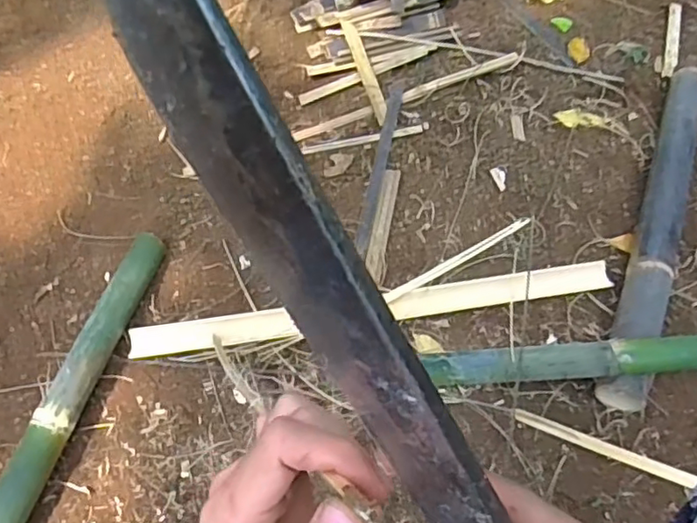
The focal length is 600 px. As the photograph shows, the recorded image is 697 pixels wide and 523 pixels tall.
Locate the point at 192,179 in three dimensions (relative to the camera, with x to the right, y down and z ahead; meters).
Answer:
(-0.286, -0.150, 1.089)

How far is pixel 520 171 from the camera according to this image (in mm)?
1093

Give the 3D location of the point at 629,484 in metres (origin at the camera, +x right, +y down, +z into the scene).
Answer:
(0.363, 0.290, 0.791)

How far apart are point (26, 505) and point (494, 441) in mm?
626

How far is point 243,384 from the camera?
87.7 centimetres

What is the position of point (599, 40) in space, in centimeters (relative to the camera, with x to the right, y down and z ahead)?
(54.0, -47.5, 135.7)

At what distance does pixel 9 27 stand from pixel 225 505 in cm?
166.7

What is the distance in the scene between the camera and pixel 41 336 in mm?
944

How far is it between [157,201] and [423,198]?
479 millimetres

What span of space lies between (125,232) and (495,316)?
0.649 metres

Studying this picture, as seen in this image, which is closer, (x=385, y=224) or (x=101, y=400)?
(x=101, y=400)

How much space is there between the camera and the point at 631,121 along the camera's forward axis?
1185mm

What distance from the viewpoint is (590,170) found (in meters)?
1.109

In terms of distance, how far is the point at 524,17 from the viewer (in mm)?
1338

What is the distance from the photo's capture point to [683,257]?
3.193 ft

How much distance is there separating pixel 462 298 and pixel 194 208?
49.7 cm

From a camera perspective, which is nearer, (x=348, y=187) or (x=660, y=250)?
(x=660, y=250)

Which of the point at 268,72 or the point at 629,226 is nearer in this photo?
the point at 629,226

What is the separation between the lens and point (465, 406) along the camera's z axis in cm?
84.5

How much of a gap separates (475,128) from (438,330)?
40.5cm

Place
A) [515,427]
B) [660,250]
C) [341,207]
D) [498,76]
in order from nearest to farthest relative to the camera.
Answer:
[515,427] → [660,250] → [341,207] → [498,76]

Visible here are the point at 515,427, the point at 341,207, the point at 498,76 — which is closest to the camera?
the point at 515,427

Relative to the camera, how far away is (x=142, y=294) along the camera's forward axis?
953mm
